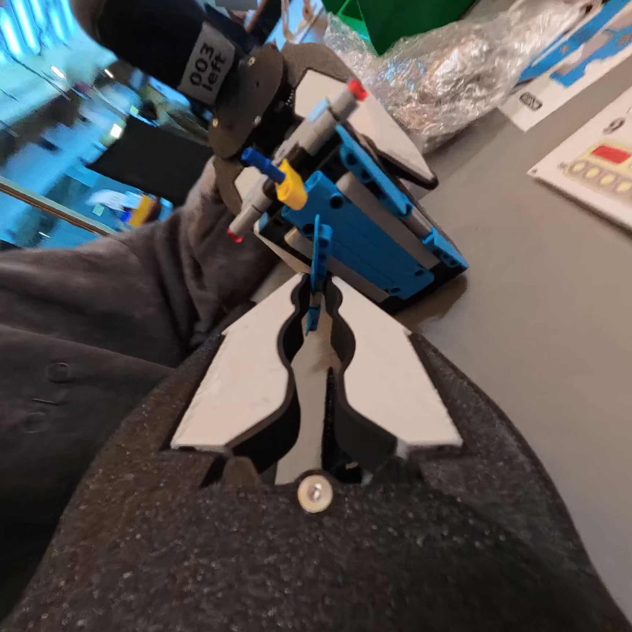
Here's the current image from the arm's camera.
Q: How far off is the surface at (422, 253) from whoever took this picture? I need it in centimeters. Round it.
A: 14 cm
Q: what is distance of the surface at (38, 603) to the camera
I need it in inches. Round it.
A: 2 in
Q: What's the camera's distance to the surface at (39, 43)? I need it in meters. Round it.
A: 4.32 m
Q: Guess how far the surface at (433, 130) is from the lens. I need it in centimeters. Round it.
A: 18 cm
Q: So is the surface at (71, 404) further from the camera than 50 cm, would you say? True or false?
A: False
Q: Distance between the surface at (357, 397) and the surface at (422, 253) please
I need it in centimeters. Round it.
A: 9 cm
